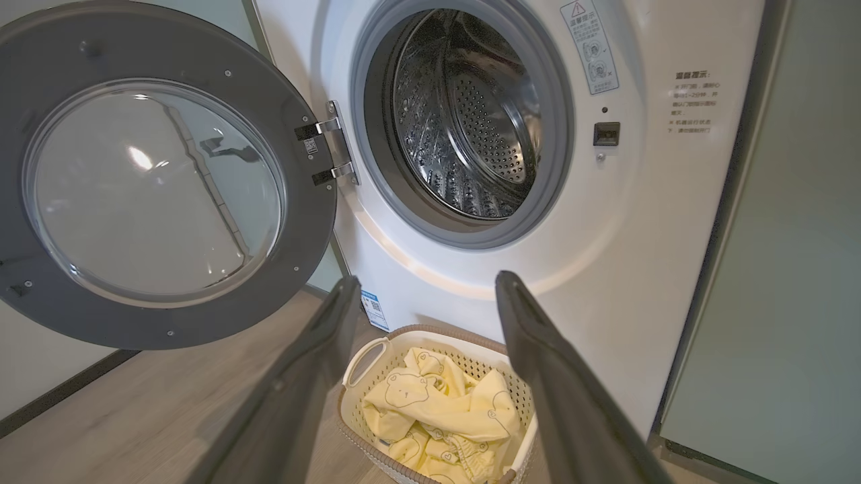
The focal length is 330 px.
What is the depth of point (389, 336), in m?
0.633
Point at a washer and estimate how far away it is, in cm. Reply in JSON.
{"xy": [512, 145], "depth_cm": 75.7}
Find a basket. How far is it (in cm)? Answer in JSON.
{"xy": [476, 353], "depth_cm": 59.3}
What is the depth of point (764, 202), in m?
0.254
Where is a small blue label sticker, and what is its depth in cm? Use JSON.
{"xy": [372, 308], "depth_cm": 81.3}
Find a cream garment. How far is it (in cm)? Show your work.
Location: (440, 414)
Edges: (379, 384), (508, 445)
Span in pixels = √((508 − 379)² + (445 − 384)²) = 143 px
True span ≈ 22.9 cm
Depth = focal length × true span / span in pixels = 330 × 22.9 / 143 = 52.8 cm
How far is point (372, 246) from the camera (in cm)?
65.8
